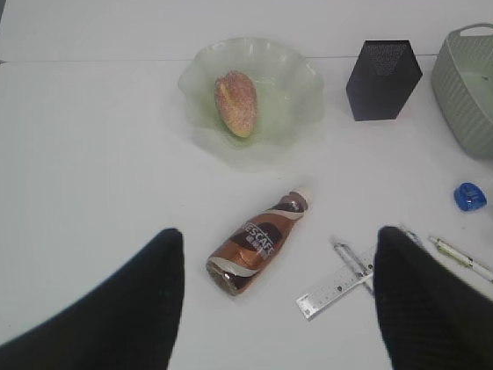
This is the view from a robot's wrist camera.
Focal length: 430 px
**how much further forward from fingertips to the bottle near 246,253
Measure in m. A rough figure will do. Tell me briefly.**
Roughly 0.32 m ahead of the tips.

**Give the lateral move that would center the gripper on the bottle near 246,253. Measure in m. A rough figure will do. Tell me briefly.**
That's 0.03 m left.

